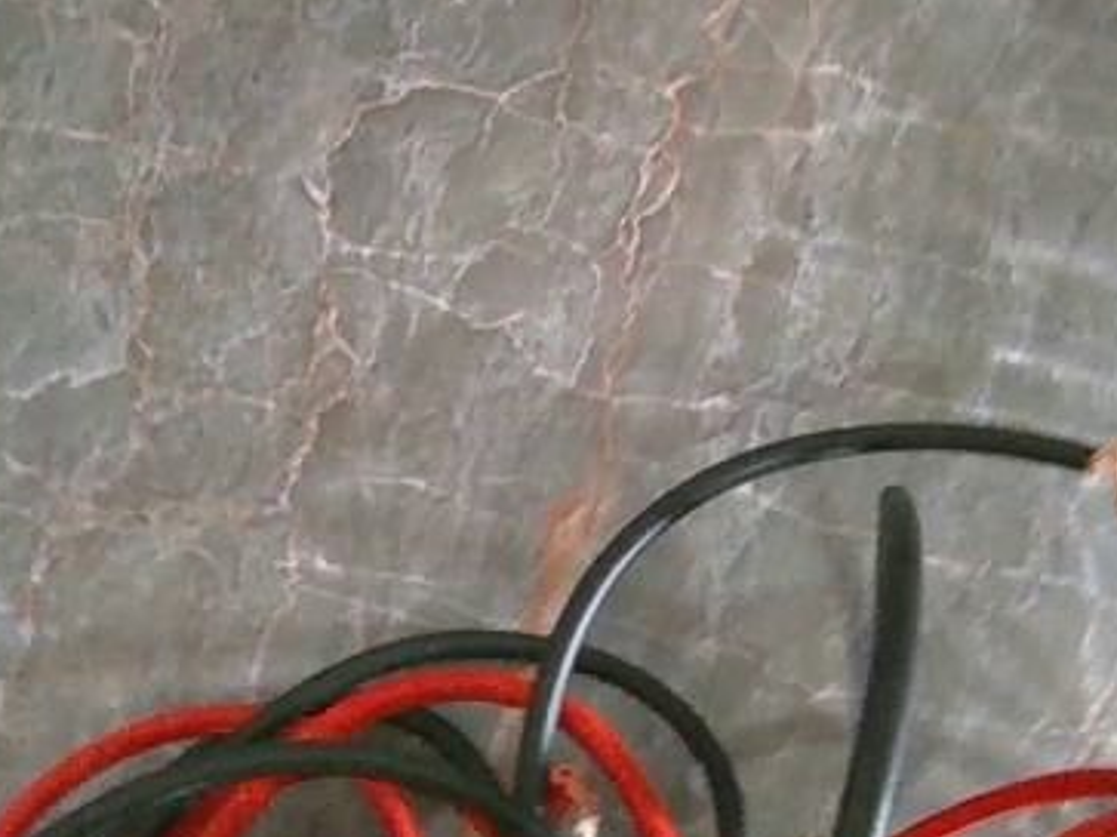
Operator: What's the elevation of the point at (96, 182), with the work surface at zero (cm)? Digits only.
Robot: 0.0
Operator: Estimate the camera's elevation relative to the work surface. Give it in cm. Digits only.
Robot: 14.1
